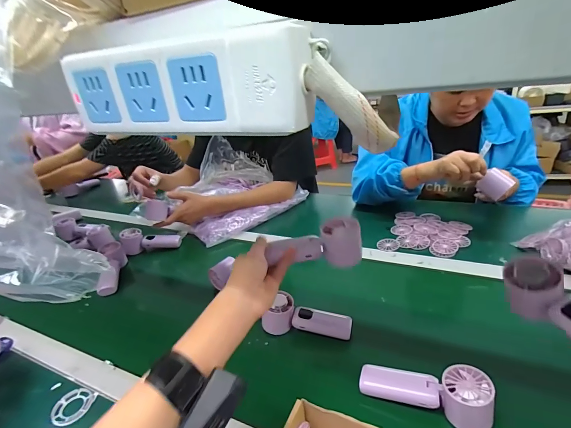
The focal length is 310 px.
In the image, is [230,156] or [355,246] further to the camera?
[230,156]

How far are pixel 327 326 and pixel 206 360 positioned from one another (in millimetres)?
264

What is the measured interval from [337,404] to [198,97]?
0.56 meters

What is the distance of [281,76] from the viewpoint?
0.15m

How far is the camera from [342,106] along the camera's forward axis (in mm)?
156

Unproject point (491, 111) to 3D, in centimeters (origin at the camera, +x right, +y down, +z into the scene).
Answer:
(57.0, -28.3, 85.7)

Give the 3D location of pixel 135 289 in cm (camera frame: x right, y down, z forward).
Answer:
(-41.5, 20.9, 85.6)

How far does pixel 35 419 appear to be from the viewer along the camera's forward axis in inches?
17.14

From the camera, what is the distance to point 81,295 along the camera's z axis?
0.31 m

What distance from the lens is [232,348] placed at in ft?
1.08

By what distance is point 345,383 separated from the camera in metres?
0.56

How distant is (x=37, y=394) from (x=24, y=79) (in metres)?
0.49

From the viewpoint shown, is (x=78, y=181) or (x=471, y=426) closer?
(x=471, y=426)

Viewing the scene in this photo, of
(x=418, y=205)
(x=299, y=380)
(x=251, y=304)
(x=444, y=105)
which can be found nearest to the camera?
(x=251, y=304)

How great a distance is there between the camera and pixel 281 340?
537 millimetres

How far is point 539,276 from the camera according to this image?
0.34 meters

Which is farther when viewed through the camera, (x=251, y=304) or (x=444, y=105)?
(x=444, y=105)

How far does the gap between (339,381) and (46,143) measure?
1883 mm

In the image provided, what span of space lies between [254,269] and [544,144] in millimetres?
2675

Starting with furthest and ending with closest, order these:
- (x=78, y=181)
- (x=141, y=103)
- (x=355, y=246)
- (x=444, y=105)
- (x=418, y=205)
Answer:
(x=78, y=181) → (x=418, y=205) → (x=444, y=105) → (x=355, y=246) → (x=141, y=103)

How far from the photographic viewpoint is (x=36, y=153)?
163.2 cm

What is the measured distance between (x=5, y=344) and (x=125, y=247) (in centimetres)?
29.9

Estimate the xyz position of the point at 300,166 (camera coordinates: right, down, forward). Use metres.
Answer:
(0.050, -0.158, 1.024)
